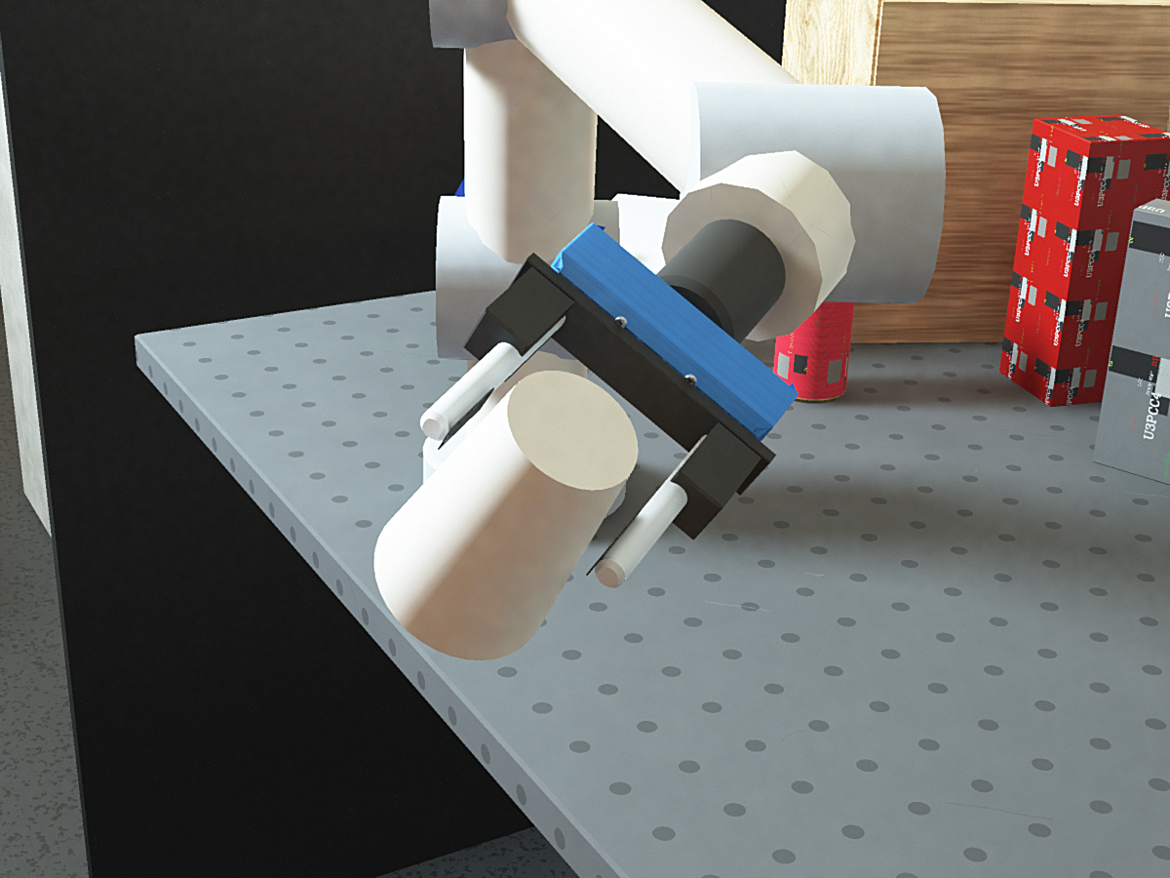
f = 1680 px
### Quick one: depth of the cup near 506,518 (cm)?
54.1 centimeters

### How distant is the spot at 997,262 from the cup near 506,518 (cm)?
85.1 centimeters

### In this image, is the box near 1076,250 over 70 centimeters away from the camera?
Yes

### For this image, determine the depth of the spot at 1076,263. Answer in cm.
117.0 centimeters

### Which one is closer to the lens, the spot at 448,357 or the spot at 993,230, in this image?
The spot at 448,357

